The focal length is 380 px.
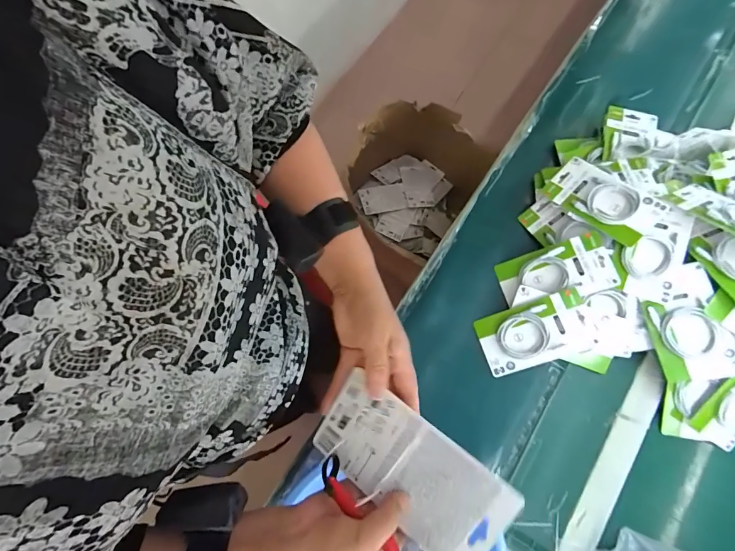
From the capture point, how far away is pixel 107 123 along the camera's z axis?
16.8cm

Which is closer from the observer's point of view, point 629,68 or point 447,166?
point 629,68

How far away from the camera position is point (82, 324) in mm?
187

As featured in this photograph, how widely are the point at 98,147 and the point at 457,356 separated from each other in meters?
0.606

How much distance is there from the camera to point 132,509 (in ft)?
0.714

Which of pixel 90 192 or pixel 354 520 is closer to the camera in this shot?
pixel 90 192

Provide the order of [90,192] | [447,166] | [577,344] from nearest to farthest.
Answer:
[90,192] → [577,344] → [447,166]

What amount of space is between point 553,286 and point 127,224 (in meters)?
0.673

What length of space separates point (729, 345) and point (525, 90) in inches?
74.07

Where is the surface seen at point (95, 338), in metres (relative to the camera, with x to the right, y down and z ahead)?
(-0.138, 0.032, 0.194)

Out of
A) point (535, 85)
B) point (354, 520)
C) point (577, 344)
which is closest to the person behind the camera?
point (354, 520)

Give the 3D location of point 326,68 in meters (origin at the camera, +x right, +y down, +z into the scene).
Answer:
(-0.231, -1.168, 2.150)

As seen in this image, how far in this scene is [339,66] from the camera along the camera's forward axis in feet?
7.100

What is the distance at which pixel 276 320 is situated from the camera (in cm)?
35.1

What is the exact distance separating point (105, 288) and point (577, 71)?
40.85 inches

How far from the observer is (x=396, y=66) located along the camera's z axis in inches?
93.77

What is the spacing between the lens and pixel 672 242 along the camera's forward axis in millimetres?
655

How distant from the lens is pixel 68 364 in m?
0.188

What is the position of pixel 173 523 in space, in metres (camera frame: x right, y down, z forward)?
(-0.167, 0.214, 0.329)

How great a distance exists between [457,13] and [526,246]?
211.9 cm

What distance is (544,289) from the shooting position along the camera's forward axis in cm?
69.0

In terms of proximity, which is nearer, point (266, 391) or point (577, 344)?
point (266, 391)

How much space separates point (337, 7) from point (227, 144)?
201.2 cm
